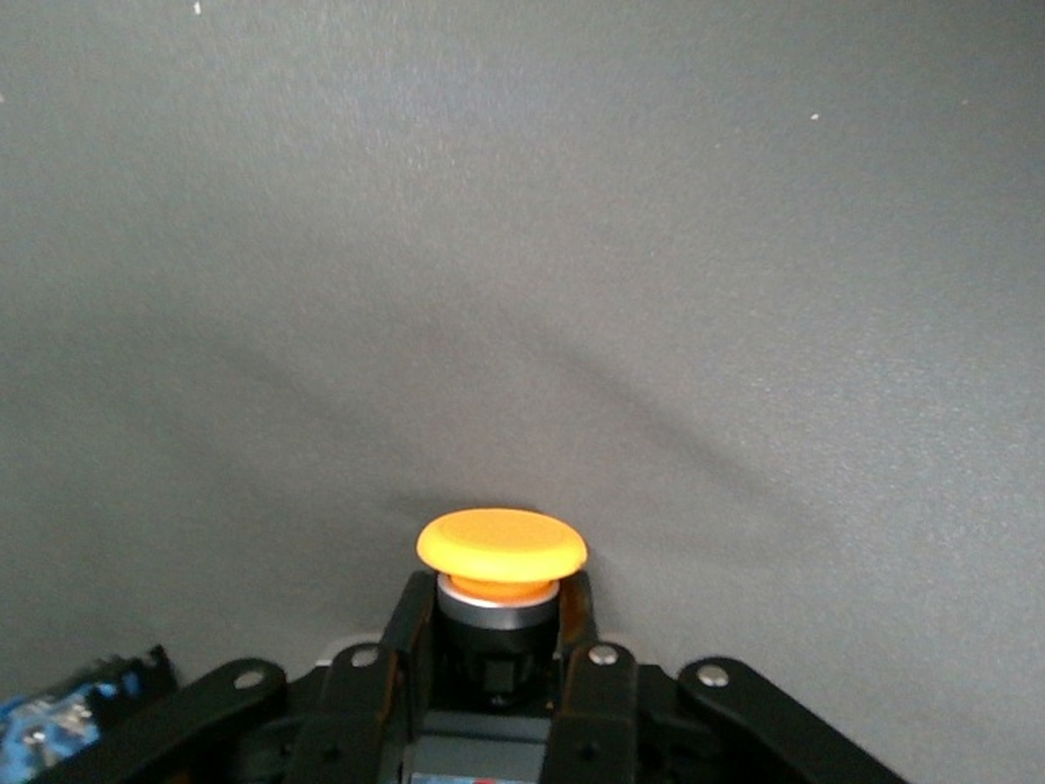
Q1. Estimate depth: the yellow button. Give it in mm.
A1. The yellow button sits about 140 mm away.

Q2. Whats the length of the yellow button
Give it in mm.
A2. Best guess, 39 mm.

